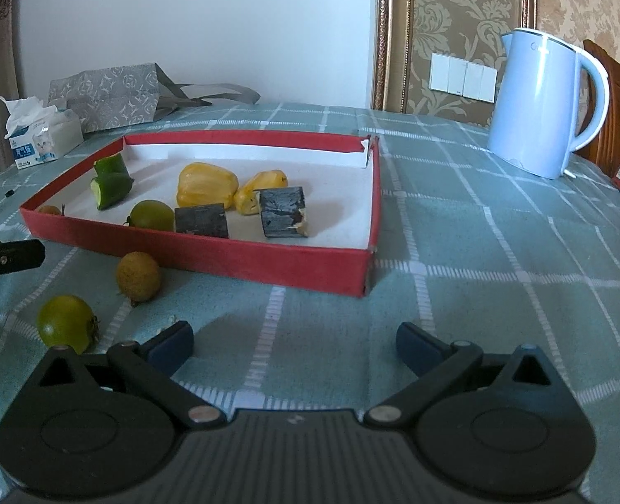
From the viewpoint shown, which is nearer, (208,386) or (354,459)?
(354,459)

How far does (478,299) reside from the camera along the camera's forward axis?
0.178m

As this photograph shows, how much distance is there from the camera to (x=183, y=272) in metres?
0.187

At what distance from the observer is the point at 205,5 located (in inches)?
22.34

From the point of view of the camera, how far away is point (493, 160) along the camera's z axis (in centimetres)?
39.7

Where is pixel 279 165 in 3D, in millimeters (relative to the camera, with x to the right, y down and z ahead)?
(-31, -89, 309)

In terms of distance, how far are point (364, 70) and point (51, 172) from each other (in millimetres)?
707

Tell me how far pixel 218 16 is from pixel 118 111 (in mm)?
383

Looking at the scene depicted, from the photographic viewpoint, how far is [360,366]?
5.60 inches

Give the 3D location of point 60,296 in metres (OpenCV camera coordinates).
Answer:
(-0.136, 0.025, 0.127)

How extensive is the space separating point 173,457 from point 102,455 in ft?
0.044

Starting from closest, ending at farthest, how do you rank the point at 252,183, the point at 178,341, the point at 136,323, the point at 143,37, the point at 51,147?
the point at 178,341 < the point at 136,323 < the point at 252,183 < the point at 51,147 < the point at 143,37

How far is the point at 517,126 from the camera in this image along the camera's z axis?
371 millimetres

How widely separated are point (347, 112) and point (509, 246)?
0.413 metres

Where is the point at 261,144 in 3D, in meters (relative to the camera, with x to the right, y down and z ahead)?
(-0.051, -0.116, 0.318)

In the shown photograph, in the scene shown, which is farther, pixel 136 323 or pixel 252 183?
pixel 252 183

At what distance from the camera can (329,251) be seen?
15.8 cm

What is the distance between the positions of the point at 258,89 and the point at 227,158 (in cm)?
50.0

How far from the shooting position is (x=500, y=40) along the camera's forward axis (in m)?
0.493

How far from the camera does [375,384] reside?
134 mm

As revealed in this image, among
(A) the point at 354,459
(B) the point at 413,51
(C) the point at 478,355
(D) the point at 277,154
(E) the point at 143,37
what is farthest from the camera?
(E) the point at 143,37

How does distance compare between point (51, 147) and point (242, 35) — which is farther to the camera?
point (242, 35)

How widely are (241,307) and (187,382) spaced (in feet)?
0.176
